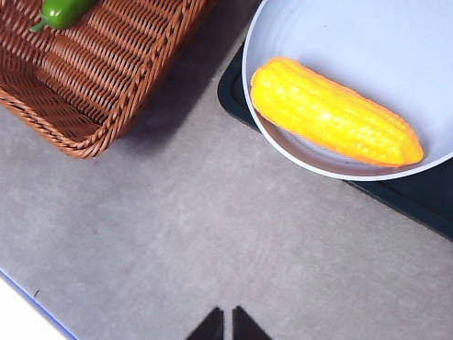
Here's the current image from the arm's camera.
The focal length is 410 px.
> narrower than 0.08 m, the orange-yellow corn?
yep
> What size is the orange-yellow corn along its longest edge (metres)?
0.138
